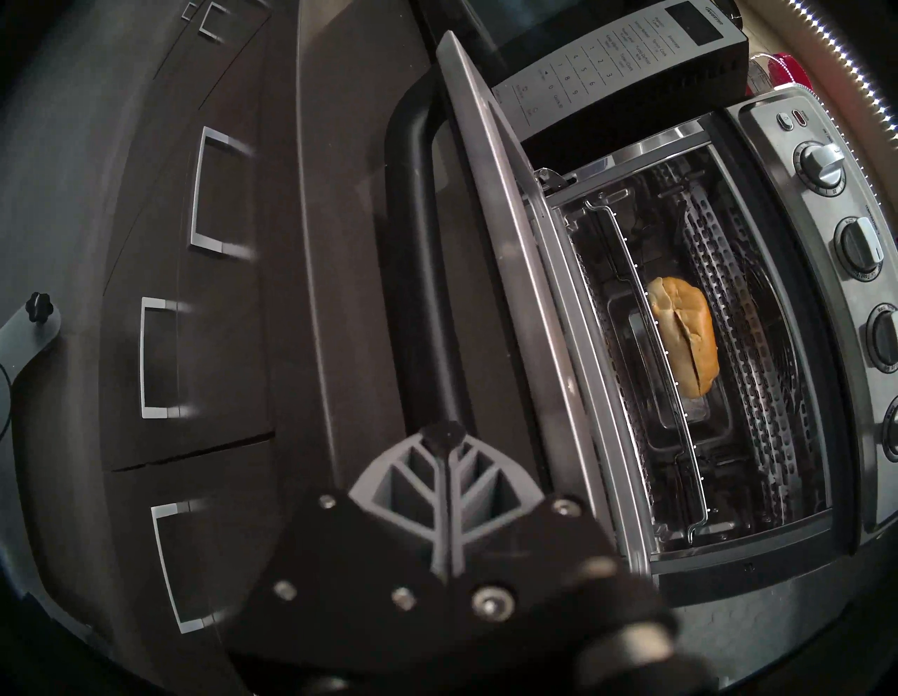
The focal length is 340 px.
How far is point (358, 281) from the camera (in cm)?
16.5
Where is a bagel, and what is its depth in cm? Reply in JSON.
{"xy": [685, 335], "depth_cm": 25.9}
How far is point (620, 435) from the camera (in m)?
0.26
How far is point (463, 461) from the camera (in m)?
0.10
